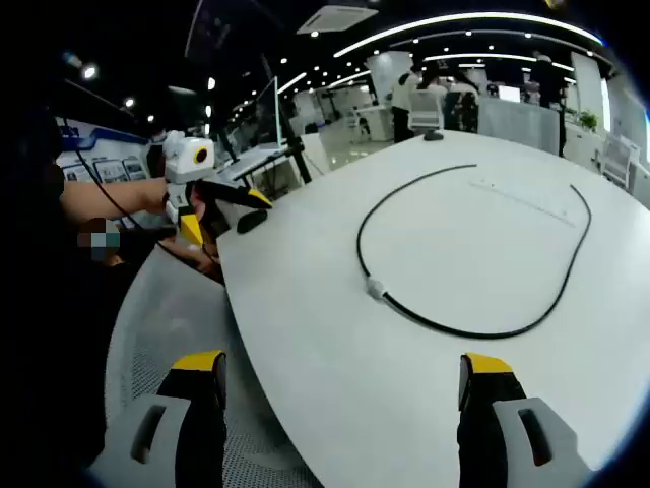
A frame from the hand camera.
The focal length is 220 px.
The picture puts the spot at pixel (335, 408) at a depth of 0.178 m.
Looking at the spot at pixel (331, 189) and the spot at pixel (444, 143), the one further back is the spot at pixel (444, 143).
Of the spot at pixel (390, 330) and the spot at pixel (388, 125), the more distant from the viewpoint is the spot at pixel (388, 125).
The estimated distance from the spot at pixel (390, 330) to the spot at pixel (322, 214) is 0.335 m.
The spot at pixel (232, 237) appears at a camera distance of 0.558 m.
